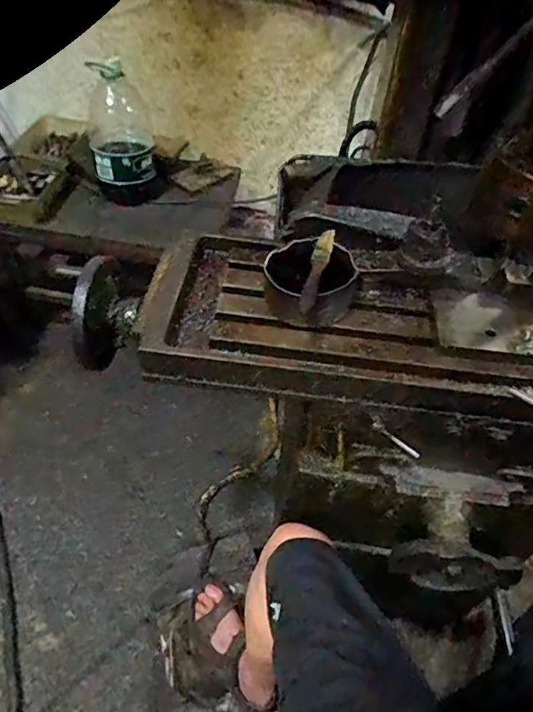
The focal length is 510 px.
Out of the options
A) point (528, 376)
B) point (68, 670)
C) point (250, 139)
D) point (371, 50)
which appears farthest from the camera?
point (250, 139)

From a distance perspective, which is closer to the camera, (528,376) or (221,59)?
(528,376)

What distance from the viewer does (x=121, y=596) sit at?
1.221 meters

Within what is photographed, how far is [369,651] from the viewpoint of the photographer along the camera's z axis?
1.889 ft

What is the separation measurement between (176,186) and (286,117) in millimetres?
469

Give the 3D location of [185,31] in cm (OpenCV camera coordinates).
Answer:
(-24.5, -97.8, 152.6)

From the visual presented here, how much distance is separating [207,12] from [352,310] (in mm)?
1294

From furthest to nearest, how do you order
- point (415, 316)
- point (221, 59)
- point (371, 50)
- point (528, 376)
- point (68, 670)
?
point (221, 59), point (371, 50), point (68, 670), point (415, 316), point (528, 376)

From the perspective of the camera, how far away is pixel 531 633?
0.646 metres

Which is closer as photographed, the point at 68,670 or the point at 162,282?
the point at 162,282

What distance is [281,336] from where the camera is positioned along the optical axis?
61.1 centimetres

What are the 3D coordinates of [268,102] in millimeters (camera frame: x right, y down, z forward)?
(6, -828, 1656)

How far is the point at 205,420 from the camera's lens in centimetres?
150.4

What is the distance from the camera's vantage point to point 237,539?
1.162m

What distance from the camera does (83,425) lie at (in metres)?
1.530

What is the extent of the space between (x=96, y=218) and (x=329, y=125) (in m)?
0.821

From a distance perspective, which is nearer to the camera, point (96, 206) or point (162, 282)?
point (162, 282)

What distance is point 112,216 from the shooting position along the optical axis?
4.836 feet

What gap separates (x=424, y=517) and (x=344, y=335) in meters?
0.274

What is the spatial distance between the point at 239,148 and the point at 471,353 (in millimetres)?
1445

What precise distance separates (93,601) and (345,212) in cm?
105.6

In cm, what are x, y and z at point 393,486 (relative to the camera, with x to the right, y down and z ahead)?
(17.3, 17.7, 68.7)

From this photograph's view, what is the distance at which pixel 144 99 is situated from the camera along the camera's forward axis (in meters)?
1.775
